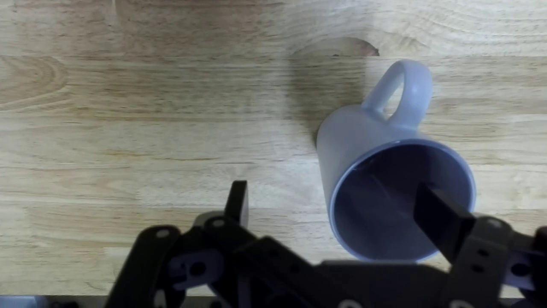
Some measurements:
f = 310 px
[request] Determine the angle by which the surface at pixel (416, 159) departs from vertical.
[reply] 3°
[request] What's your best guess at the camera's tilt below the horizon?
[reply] 69°
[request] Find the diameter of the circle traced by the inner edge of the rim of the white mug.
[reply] 0.078 meters
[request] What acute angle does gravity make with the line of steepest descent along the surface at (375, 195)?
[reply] 2°
